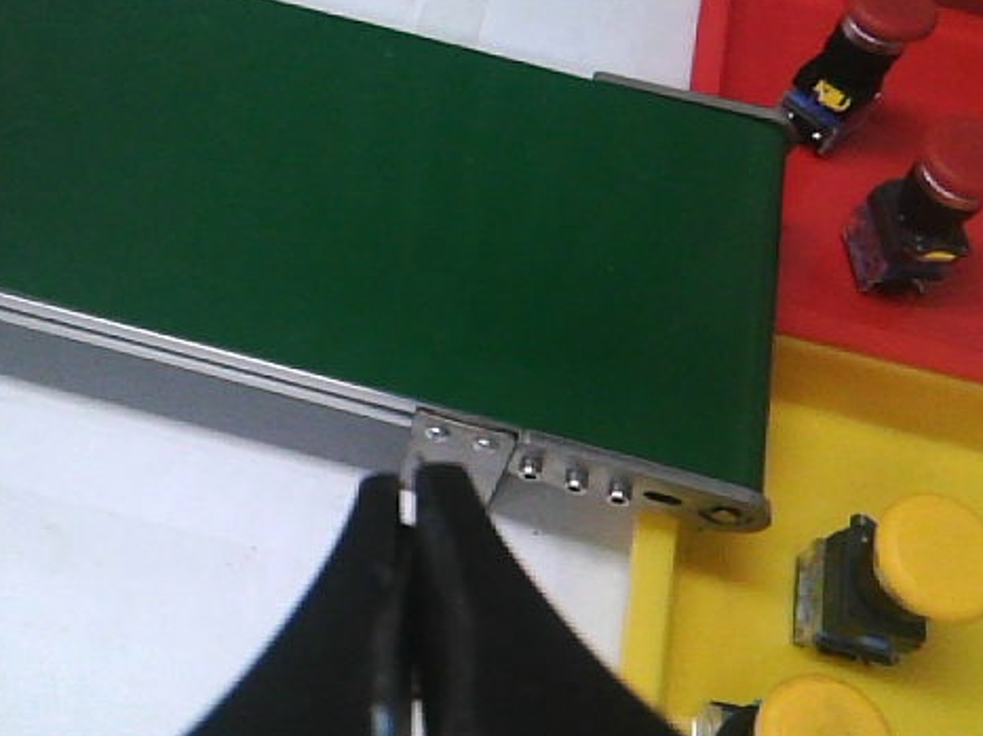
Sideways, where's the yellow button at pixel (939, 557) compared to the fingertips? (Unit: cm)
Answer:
Right by 15.1 centimeters.
